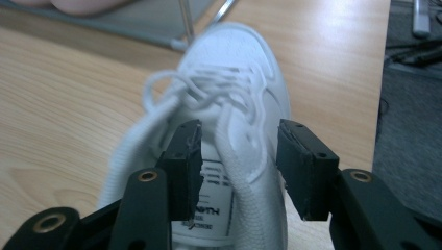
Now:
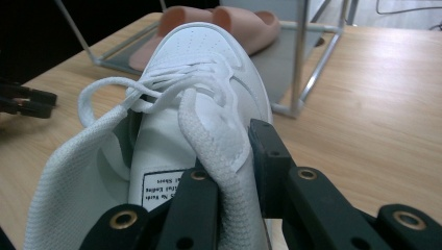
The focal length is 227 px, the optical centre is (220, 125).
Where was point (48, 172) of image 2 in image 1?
moved
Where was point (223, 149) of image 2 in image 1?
moved
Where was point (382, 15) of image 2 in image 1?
out of view
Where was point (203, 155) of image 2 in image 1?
moved
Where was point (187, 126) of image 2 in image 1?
moved
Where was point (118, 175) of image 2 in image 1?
moved
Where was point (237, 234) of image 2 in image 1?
moved
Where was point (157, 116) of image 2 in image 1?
moved
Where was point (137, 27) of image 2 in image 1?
out of view
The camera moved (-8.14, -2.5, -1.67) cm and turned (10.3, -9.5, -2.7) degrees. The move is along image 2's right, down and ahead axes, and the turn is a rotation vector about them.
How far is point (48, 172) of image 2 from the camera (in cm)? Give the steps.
In image 1: it moved, so can't triangulate
Estimated depth ≈ 7.3 cm
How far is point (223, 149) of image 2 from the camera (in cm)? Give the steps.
In image 1: it moved, so can't triangulate
Estimated depth ≈ 8.2 cm
